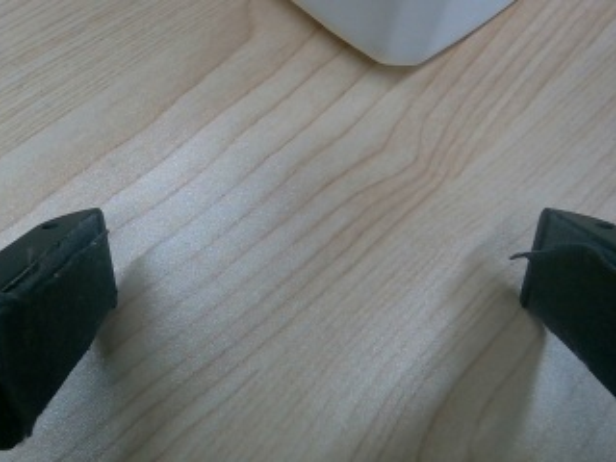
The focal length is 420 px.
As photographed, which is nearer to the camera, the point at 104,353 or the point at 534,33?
the point at 104,353

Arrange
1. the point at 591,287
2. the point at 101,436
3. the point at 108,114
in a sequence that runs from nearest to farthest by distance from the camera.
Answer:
the point at 591,287, the point at 101,436, the point at 108,114

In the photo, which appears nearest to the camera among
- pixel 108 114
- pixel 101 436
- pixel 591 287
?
pixel 591 287

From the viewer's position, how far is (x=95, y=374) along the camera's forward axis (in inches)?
4.31

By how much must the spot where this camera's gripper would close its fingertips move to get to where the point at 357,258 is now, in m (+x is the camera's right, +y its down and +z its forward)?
(0.010, 0.006, 0.015)

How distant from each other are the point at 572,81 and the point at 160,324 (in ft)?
0.552

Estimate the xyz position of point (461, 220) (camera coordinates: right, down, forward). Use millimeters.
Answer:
(48, -3, 134)

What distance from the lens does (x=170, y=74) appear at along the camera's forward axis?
0.149 meters

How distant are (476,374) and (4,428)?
0.109 meters

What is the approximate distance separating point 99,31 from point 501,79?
0.153 meters

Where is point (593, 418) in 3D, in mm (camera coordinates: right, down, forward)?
(75, 50, 114)

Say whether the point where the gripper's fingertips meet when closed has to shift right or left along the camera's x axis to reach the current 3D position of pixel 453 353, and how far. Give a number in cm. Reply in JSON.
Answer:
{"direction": "right", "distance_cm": 3.6}

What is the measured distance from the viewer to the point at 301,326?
0.388 feet

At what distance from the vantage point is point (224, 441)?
4.17 inches

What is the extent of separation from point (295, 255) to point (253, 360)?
0.108 feet

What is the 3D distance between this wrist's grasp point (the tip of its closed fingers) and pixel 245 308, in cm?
3.1

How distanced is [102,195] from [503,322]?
0.416 ft

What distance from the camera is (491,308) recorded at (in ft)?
0.408

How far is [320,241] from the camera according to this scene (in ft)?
0.421

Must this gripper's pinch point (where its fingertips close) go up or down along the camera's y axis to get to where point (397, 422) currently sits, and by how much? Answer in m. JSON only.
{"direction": "down", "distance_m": 0.048}

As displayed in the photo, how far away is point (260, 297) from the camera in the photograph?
12.1 centimetres

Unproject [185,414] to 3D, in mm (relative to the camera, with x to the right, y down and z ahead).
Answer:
(-32, 48, 107)

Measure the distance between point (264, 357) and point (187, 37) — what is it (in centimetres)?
12.1

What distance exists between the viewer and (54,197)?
12.7 cm

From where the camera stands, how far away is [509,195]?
139 mm

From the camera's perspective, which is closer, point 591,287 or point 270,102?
point 591,287

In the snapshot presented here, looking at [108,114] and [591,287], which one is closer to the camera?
[591,287]
